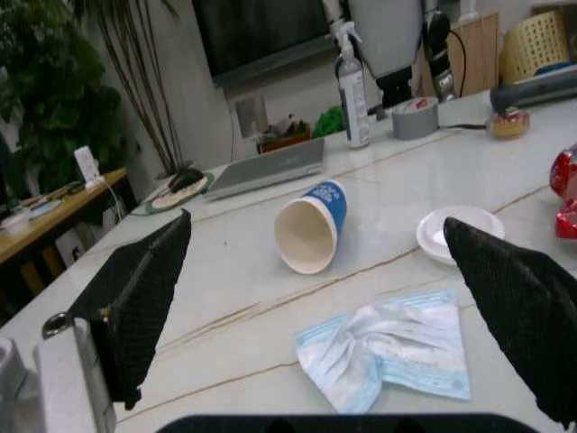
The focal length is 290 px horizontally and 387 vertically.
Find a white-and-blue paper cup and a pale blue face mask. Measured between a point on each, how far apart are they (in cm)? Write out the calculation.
White-and-blue paper cup: at (309, 223), depth ≈ 40.8 cm
Pale blue face mask: at (403, 342), depth ≈ 28.8 cm
Difference across the image ≈ 12.1 cm
Depth difference = 40.8 − 28.8 = 12.0 cm
Straight-line distance = √(difference across the image² + depth difference²) = √(12.1² + 12.0²) = 17.0 cm
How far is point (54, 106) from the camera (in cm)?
223.6
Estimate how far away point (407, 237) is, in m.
0.409
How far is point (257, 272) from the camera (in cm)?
45.5
